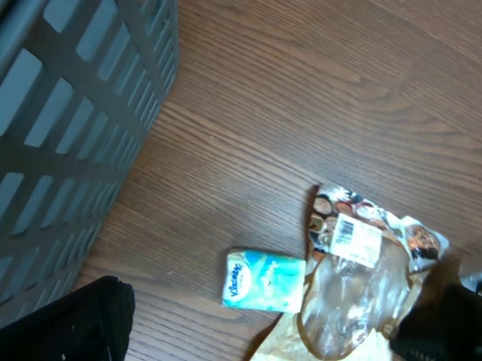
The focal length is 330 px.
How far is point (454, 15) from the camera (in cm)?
39.5
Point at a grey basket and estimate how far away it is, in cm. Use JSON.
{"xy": [82, 56], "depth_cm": 12.9}
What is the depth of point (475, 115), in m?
0.390
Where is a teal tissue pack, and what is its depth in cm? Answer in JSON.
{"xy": [265, 275], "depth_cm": 30.8}
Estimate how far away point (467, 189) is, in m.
0.382
